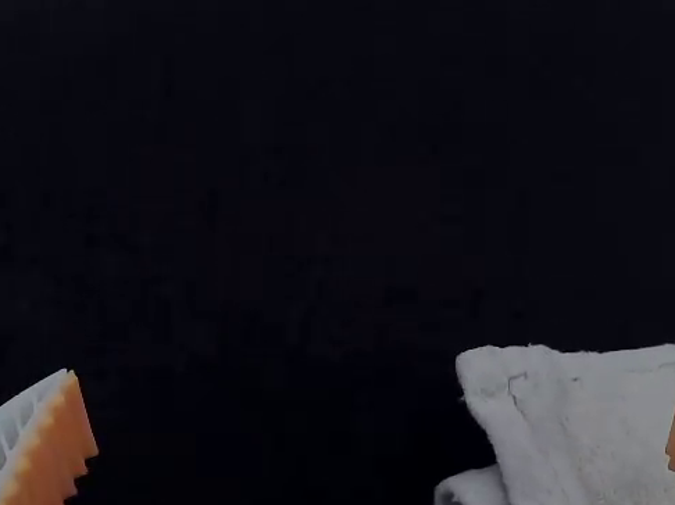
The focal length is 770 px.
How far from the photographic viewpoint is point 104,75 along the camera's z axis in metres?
0.28

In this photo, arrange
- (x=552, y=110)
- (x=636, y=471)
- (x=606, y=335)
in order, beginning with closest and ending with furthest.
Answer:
1. (x=636, y=471)
2. (x=606, y=335)
3. (x=552, y=110)

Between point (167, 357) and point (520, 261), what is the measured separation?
0.12m

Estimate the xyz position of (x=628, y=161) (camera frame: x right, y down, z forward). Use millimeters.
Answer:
(118, -38, 292)

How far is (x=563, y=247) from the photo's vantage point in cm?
26.1

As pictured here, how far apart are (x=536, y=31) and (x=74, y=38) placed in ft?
0.69

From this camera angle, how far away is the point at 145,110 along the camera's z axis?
27.5 centimetres

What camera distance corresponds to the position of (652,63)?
33.8cm

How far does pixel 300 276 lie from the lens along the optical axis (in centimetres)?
24.1

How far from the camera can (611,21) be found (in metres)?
0.35

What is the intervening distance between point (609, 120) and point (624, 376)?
0.13 m

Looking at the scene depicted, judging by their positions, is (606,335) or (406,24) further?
(406,24)

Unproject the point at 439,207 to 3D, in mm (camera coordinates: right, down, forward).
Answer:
(35, -16, 264)

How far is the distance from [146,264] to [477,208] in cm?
11.5

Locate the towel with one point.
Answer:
(603, 462)

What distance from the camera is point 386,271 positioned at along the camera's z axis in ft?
0.81

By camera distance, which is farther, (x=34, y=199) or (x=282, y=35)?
(x=282, y=35)

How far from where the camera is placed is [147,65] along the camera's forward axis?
289 millimetres
